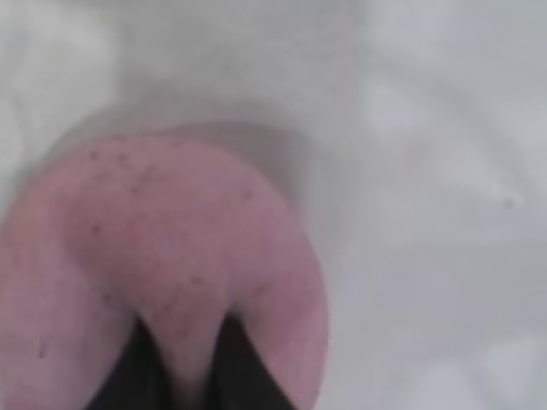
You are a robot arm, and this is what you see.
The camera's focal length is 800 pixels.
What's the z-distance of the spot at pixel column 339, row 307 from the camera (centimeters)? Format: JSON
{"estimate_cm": 15.7}
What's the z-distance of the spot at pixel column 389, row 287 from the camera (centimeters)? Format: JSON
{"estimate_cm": 15.7}
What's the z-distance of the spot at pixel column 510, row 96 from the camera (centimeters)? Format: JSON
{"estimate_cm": 14.6}
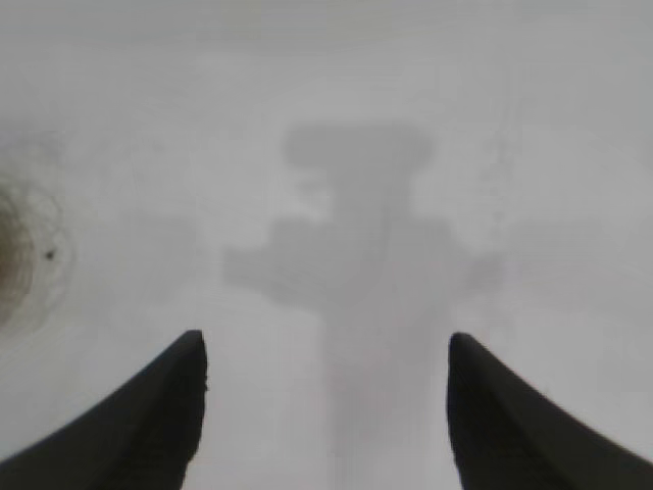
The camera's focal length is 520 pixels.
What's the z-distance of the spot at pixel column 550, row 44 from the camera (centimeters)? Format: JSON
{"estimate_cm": 31.0}
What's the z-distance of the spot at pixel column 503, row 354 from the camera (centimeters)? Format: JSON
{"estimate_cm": 32.7}
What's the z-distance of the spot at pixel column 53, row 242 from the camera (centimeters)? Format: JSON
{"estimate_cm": 32.5}
